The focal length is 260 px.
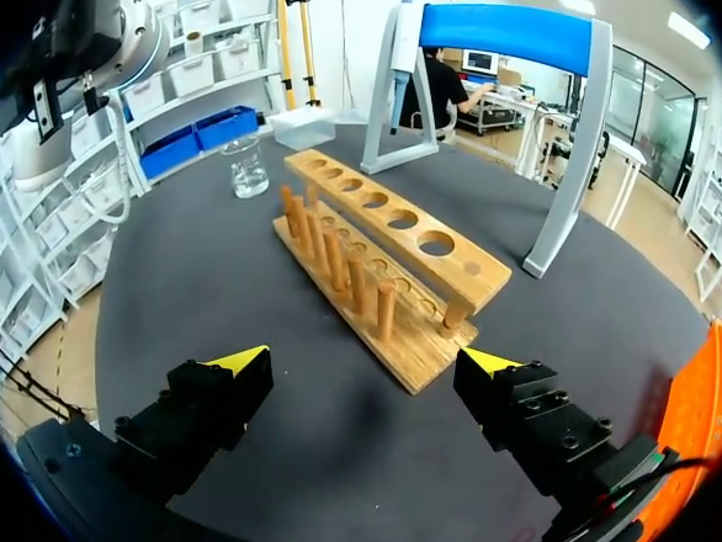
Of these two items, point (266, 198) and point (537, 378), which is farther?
point (266, 198)

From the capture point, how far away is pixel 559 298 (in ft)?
0.665

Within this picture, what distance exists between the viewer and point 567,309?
0.193 meters

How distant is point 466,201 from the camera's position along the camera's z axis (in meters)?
0.322

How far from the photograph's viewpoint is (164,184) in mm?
483

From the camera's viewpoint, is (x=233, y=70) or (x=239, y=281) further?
(x=233, y=70)

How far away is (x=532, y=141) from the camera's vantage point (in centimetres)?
129.6

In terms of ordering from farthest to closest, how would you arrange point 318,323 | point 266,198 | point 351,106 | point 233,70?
point 351,106 → point 233,70 → point 266,198 → point 318,323

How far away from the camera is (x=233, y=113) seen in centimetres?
160.9

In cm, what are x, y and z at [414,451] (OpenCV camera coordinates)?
(3.4, 11.9, 13.8)

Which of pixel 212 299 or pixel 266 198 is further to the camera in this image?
pixel 266 198

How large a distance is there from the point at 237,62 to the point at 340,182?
1.711 m

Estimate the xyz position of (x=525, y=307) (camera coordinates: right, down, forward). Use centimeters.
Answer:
(15.1, 3.5, 20.4)

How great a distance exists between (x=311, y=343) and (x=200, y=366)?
0.139 metres

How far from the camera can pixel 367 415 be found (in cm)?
15.9

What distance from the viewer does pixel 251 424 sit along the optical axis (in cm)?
15.4

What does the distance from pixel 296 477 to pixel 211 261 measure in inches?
9.83

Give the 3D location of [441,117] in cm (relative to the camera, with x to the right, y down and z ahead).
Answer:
(54.6, -103.4, 147.9)

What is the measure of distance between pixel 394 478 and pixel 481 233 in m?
0.259

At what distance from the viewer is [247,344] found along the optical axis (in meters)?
0.201

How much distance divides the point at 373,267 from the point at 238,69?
5.779ft

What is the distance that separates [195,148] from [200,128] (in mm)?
442

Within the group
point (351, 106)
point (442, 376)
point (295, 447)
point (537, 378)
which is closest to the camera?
point (537, 378)
